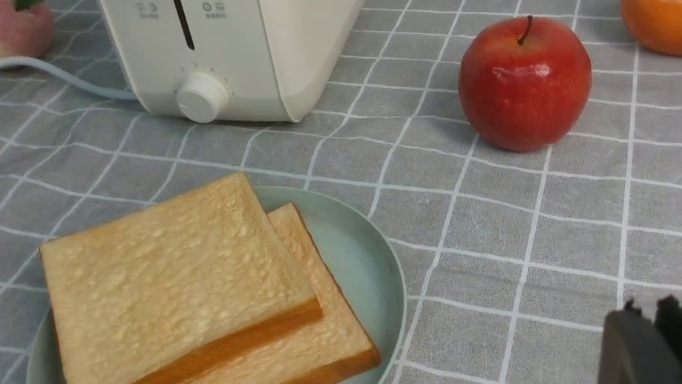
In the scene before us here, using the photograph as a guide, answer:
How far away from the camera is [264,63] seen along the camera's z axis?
0.423 m

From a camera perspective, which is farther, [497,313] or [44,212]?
[44,212]

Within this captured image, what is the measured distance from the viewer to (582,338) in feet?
1.037

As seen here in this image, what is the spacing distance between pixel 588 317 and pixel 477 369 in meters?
0.061

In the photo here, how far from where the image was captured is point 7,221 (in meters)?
0.450

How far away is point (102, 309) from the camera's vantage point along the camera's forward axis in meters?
0.333

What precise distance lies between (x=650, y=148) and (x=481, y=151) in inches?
4.13

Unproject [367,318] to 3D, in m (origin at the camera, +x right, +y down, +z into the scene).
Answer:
(0.014, 0.064, 0.343)

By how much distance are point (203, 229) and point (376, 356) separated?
4.64 inches

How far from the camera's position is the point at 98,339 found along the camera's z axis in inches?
12.61

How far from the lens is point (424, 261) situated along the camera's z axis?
373 millimetres

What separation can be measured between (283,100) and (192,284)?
15.1 centimetres

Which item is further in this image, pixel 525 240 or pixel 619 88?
pixel 619 88

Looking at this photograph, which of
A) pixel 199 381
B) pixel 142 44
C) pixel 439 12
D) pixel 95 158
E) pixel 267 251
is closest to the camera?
pixel 199 381

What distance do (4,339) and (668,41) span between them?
45.9 cm

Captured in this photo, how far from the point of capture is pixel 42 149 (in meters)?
0.503

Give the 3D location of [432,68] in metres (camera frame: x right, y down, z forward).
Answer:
(0.071, -0.095, 0.518)

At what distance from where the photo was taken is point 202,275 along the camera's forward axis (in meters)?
0.340

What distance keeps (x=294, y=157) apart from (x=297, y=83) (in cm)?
4.8

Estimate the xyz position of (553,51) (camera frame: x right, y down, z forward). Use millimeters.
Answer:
(123, -82, 386)

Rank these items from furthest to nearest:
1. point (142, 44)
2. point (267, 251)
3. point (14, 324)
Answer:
point (142, 44) > point (14, 324) > point (267, 251)

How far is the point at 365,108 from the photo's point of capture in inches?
19.32

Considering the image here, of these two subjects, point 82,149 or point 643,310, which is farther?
point 82,149
